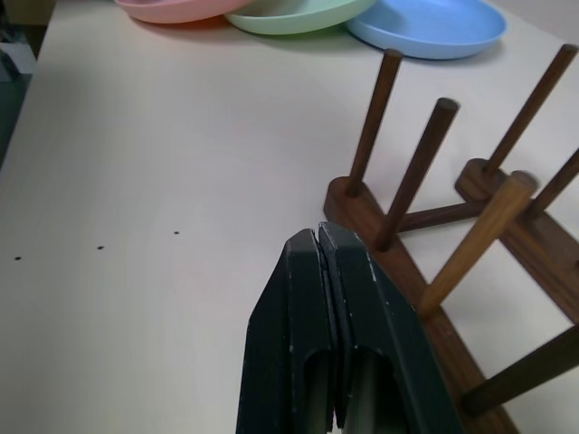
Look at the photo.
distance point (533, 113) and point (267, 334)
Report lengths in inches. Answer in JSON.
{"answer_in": 8.2}

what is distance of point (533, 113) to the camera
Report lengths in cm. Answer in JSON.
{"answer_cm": 19.5}

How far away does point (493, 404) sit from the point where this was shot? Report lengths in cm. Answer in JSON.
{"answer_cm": 11.7}

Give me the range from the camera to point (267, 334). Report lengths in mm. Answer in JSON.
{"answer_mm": 64}

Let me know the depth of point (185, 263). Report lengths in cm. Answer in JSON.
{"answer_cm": 18.3}

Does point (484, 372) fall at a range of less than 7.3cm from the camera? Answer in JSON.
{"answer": false}

